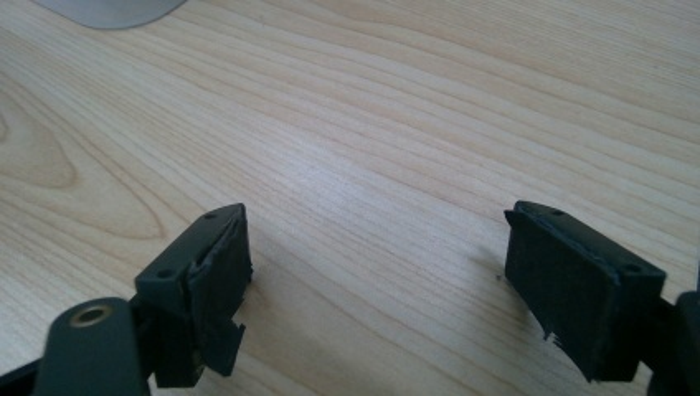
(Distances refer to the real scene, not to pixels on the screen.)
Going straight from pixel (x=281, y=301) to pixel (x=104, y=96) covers four inches.
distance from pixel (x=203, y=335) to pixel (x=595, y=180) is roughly five inches
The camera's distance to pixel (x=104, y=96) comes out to five inches.
